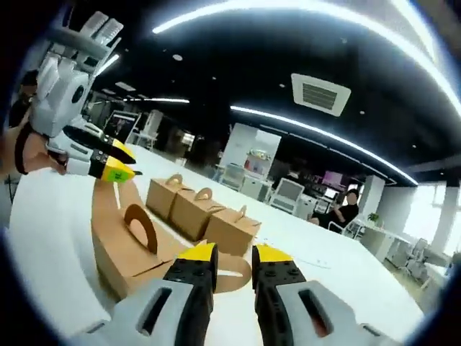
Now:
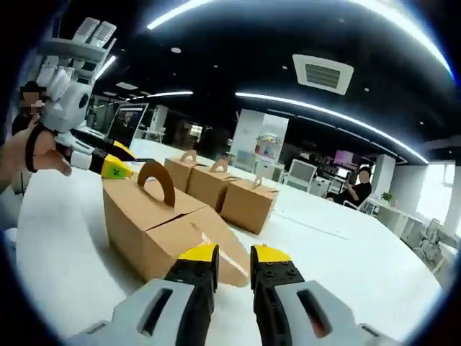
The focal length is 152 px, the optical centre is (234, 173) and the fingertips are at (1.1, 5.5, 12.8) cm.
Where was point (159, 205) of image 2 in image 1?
[143, 248]
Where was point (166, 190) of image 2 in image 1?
[148, 235]
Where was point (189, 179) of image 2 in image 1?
[173, 203]
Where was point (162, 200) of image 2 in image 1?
[146, 244]
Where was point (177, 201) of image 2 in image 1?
[159, 246]
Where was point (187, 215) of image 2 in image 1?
[168, 262]
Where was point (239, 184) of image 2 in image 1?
[222, 217]
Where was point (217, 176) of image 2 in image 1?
[200, 205]
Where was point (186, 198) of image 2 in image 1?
[168, 236]
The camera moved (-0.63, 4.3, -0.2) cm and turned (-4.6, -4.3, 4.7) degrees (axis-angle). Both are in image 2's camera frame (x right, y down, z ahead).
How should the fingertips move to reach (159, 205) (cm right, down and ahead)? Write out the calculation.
In image 1: (143, 248)
Lens distortion: too large to triangulate
Estimated depth ≈ 13.7 cm
Right of the camera ≈ -7.5 cm
Down from the camera ≈ 3.1 cm
From the fingertips = (right, down, depth) - fingertips = (-7.5, 3.1, 13.7) - (1.1, 5.5, 12.8) = (-8.6, -2.4, 0.9) cm
Between the fingers? no
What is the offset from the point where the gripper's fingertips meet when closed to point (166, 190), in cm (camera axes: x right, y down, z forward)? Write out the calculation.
In image 1: (148, 235)
Lens distortion: too large to triangulate
Estimated depth ≈ 14.2 cm
Right of the camera ≈ -6.9 cm
Down from the camera ≈ 1.7 cm
From the fingertips = (right, down, depth) - fingertips = (-6.9, 1.7, 14.2) - (1.1, 5.5, 12.8) = (-8.0, -3.8, 1.4) cm
Between the fingers? no
